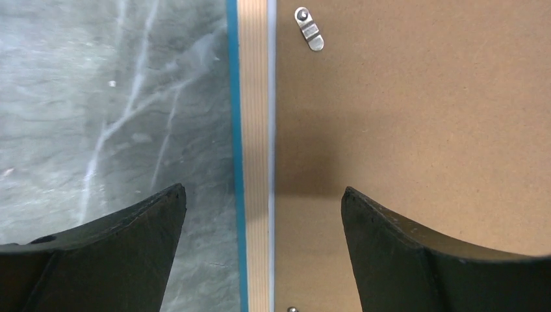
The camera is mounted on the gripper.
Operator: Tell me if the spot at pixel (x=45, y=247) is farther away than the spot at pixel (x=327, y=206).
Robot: no
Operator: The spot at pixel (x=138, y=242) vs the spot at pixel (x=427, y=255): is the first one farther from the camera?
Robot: yes
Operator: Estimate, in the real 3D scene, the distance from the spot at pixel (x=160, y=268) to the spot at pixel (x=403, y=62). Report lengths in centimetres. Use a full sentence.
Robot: The estimated distance from the spot at pixel (x=403, y=62) to the spot at pixel (x=160, y=268) is 17.3 centimetres.
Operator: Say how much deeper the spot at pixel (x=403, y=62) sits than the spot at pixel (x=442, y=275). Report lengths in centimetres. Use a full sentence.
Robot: In this image, the spot at pixel (x=403, y=62) is behind the spot at pixel (x=442, y=275) by roughly 11.1 centimetres.
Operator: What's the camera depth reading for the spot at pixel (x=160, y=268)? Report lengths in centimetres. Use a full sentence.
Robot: The spot at pixel (x=160, y=268) has a depth from the camera of 11.6 centimetres.
